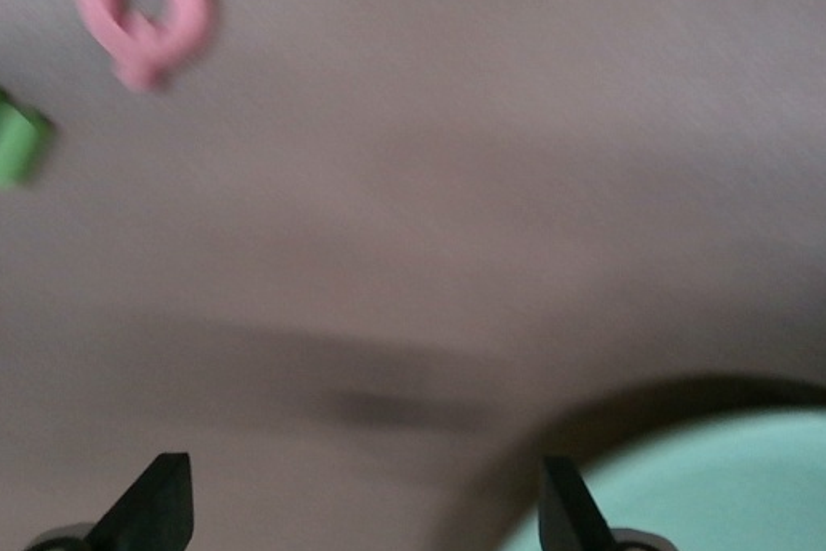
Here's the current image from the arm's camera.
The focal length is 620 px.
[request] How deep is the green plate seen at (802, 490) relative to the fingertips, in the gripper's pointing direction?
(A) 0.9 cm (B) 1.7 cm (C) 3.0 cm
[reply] C
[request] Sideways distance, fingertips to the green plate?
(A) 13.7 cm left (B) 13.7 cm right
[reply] B
